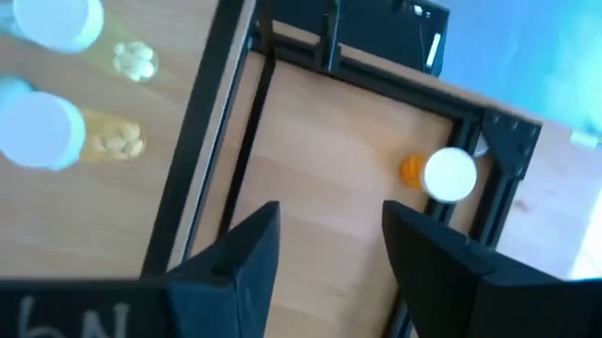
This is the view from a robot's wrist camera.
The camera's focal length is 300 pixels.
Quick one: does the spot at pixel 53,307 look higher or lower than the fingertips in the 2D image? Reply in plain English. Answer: The spot at pixel 53,307 is lower in the 2D image.
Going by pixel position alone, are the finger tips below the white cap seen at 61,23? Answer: Yes.
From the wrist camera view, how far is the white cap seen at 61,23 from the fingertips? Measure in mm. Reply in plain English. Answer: Around 157 mm, I'd say.
